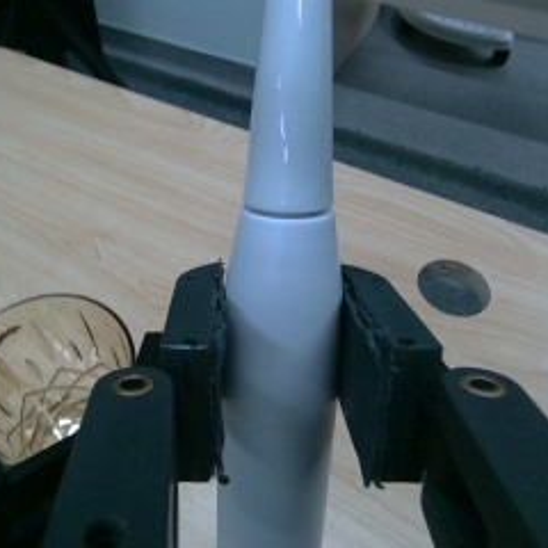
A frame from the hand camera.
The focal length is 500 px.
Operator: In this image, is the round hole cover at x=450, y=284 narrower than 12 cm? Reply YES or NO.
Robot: YES
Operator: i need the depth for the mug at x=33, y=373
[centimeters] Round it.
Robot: 25
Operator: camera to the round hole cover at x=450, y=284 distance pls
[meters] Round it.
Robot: 0.35
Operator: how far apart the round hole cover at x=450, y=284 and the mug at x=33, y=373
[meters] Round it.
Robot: 0.28
